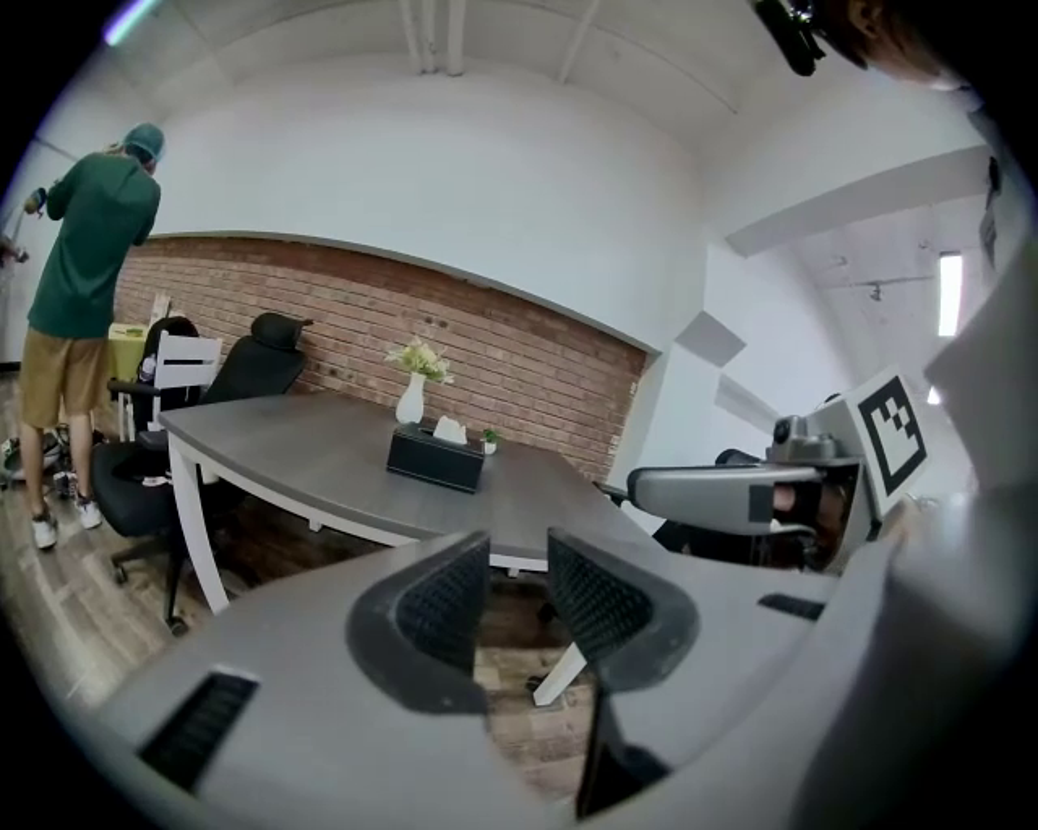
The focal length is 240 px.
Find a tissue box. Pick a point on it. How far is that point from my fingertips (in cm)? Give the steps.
Where the fingertips would meet: pixel (536, 527), depth ≈ 11.0 cm
Tissue box: pixel (430, 459), depth ≈ 51.0 cm
Forward = object depth − fingertip depth = 51.0 − 11.0 = 40.0 cm
Right of the fingertips ≈ -20.2 cm
Down from the fingertips ≈ 4.3 cm
Total distance = √(forward² + right² + down²) = √(40.0² + (-20.2)² + 4.3²) = 45.0 cm
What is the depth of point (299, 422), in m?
0.55
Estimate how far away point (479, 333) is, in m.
1.10
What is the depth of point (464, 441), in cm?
57.0
